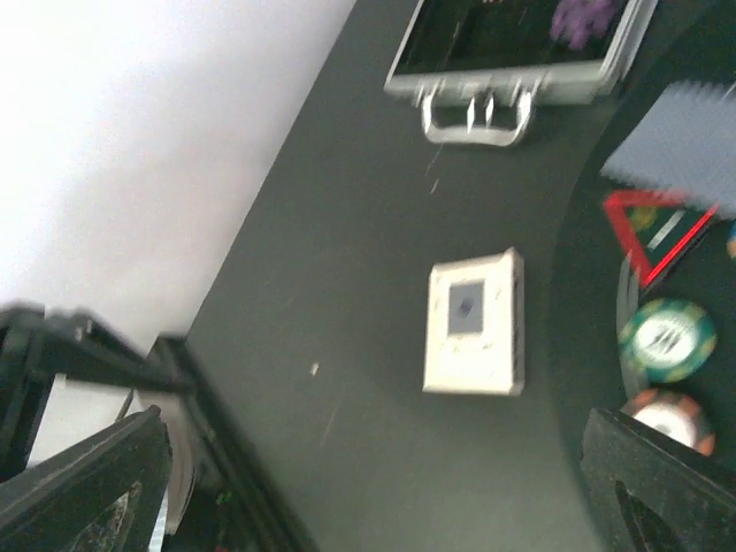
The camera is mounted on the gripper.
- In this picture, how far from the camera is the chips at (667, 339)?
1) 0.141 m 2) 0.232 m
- 2
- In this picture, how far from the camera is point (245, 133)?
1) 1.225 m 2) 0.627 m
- 2
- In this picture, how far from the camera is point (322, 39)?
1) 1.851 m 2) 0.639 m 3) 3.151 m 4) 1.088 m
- 2
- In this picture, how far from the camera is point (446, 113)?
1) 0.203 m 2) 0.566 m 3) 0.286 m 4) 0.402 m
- 4
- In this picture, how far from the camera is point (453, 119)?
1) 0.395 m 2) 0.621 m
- 1
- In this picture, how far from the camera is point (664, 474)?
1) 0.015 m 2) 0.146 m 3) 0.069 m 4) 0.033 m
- 3
